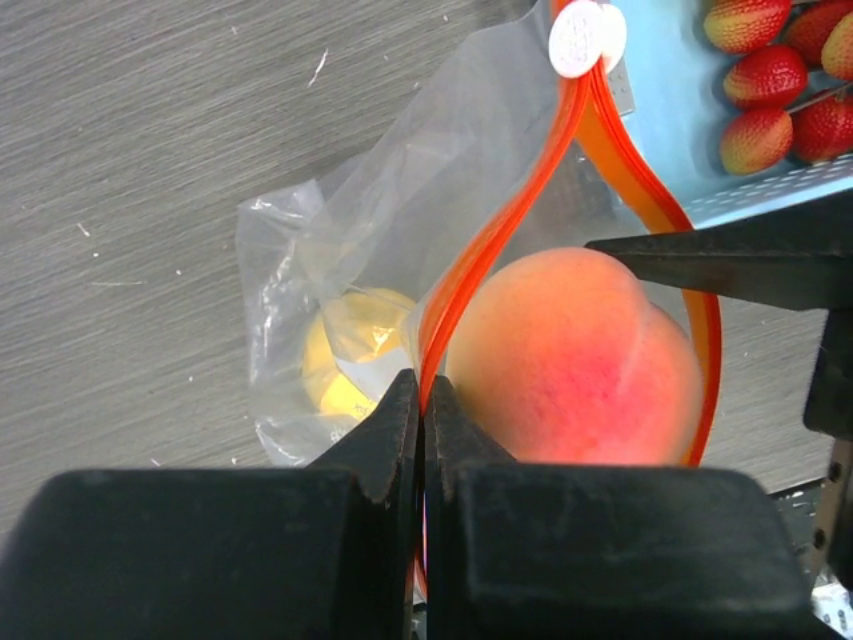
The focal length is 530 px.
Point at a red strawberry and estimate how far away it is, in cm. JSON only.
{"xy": [768, 79], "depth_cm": 28.7}
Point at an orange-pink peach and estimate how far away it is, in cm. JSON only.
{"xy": [569, 367], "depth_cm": 12.7}
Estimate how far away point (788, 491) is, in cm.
37.0
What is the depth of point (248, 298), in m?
0.347
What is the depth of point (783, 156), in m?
0.297
